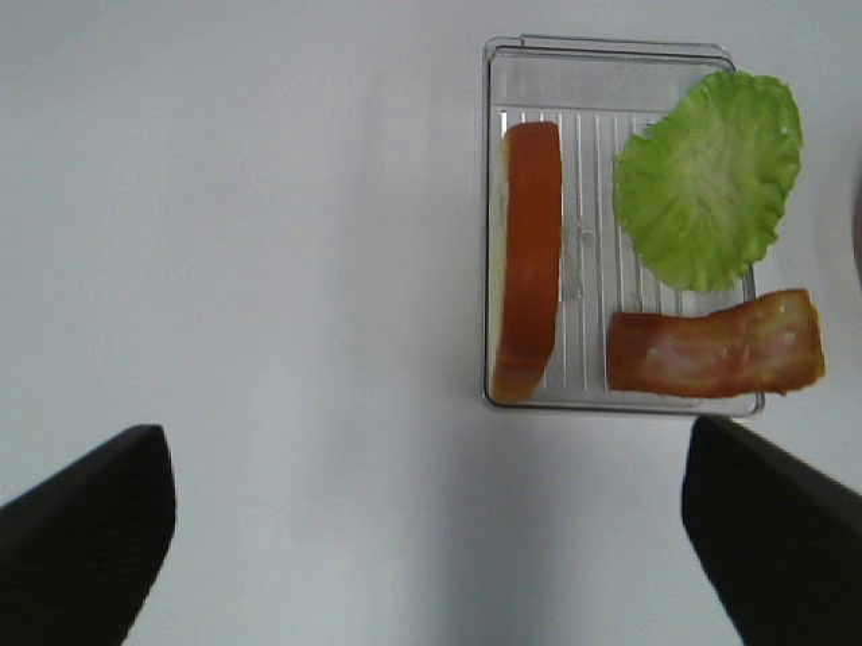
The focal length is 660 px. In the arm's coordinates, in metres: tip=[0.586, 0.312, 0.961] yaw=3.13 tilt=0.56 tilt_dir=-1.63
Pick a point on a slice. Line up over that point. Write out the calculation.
Slice: at (528, 178)
Where the gripper would land: (404, 438)
Offset right in the image: about 0.043 m
Offset up in the image: about 0.099 m
Image right, in the arm's axes = (cos(yaw), sin(yaw)) = (cos(3.13), sin(3.13)) = (-1.000, 0.012)
Image up, in the arm's axes = (-sin(yaw), cos(yaw)) = (-0.012, -1.000)
Move = offset right * image right + offset up * image up = 0.043 * (-1.000, 0.012) + 0.099 * (-0.012, -1.000) = (-0.044, -0.098) m
Target = tip + move = (0.586, 0.312) + (-0.044, -0.098) = (0.542, 0.214) m
Length of the move = sqrt((-0.044)^2 + (-0.098)^2) = 0.107 m
Lined up already (within 0.02 m)? 0.107 >= 0.02, so no
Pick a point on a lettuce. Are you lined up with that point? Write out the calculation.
Lettuce: at (705, 181)
Where the gripper would land: (404, 438)
Offset right in the image: about 0.159 m
Offset up in the image: about 0.139 m
Image right, in the arm's axes = (cos(yaw), sin(yaw)) = (cos(3.13), sin(3.13)) = (-1.000, 0.012)
Image up, in the arm's axes = (-sin(yaw), cos(yaw)) = (-0.012, -1.000)
Move = offset right * image right + offset up * image up = 0.159 * (-1.000, 0.012) + 0.139 * (-0.012, -1.000) = (-0.161, -0.137) m
Target = tip + move = (0.586, 0.312) + (-0.161, -0.137) = (0.425, 0.175) m
Length of the move = sqrt((-0.161)^2 + (-0.137)^2) = 0.211 m
Lined up (within 0.02 m)? 0.211 >= 0.02, so no
